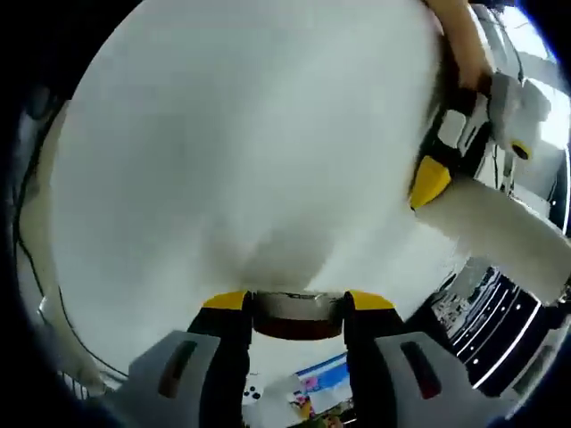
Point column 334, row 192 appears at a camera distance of 12.4 cm.
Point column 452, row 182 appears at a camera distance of 12.9 cm.
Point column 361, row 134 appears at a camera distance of 11.3 cm.
